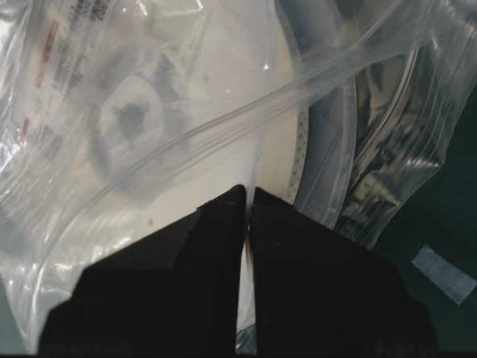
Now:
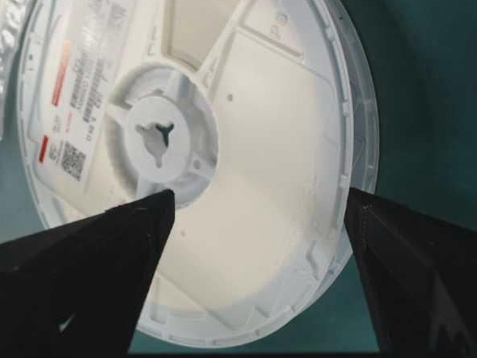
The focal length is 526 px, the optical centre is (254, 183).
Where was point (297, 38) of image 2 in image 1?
out of view
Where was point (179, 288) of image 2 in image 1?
out of view
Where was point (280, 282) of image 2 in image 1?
out of view
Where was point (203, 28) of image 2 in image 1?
out of view
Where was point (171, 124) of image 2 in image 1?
moved
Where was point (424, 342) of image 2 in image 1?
on the gripper
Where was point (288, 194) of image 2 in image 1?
out of view
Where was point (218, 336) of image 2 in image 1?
out of view
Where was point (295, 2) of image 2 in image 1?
out of view
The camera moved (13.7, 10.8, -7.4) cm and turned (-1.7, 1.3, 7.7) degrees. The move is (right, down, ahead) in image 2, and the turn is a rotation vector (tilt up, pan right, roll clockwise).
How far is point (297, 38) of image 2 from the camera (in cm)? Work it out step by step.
Same point in image 1: out of view, so can't triangulate
Depth by eye: about 17.8 cm
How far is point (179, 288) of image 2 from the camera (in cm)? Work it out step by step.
Same point in image 1: out of view, so can't triangulate
Depth by eye: about 22.6 cm
